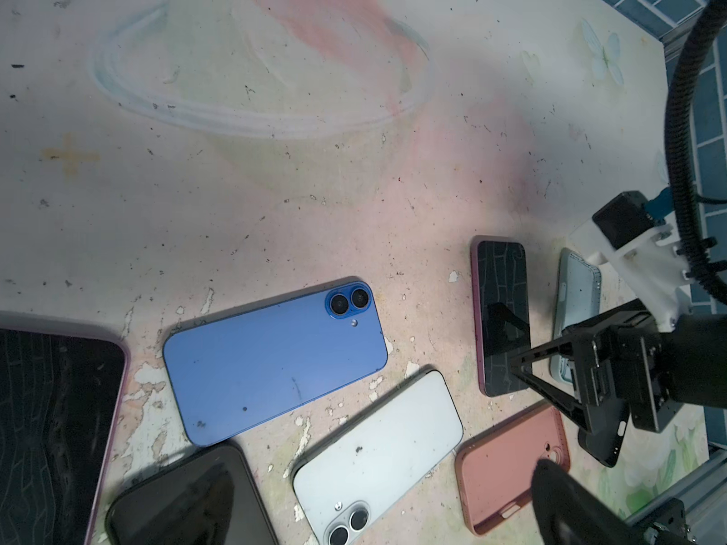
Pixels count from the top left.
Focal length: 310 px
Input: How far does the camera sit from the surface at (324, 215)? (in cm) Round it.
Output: It's about 25 centimetres away.
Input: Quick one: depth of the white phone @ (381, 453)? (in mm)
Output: 236 millimetres.
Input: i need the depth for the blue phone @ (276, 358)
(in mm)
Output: The blue phone @ (276, 358) sits about 214 millimetres away.
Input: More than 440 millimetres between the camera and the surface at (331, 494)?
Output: No
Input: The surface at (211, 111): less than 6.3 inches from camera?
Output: No
